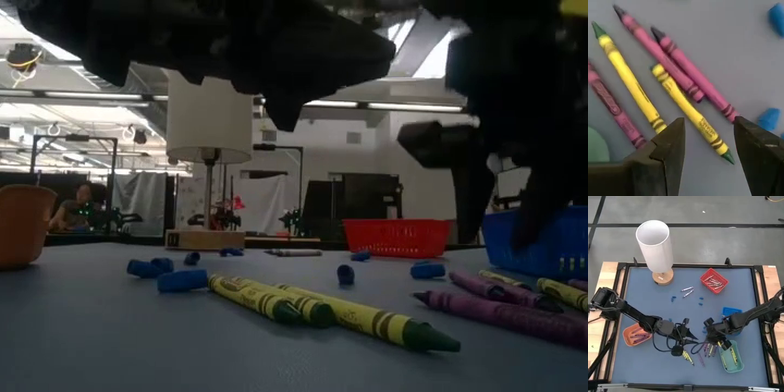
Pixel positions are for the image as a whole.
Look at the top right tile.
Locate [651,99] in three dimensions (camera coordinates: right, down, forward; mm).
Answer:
(-24, 1, 128)

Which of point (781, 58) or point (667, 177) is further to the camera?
point (781, 58)

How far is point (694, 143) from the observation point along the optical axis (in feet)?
0.427

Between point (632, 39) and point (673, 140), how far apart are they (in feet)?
0.283

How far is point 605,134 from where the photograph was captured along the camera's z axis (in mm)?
126

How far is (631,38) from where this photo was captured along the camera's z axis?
0.418ft

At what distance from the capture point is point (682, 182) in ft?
0.424

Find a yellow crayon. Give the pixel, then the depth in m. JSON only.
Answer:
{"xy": [689, 113], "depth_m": 0.124}

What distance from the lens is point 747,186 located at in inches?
5.23

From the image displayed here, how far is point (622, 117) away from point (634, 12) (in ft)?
0.246

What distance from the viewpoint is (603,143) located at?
4.69 inches

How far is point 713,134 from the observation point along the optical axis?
0.125 m

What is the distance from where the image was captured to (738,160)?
132mm

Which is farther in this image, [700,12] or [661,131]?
[700,12]

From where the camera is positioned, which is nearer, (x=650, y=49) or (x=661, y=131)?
(x=661, y=131)

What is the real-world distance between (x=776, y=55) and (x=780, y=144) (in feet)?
0.292

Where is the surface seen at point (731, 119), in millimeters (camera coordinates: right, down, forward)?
(33, 16, 129)

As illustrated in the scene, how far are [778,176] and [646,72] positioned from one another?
0.102 m
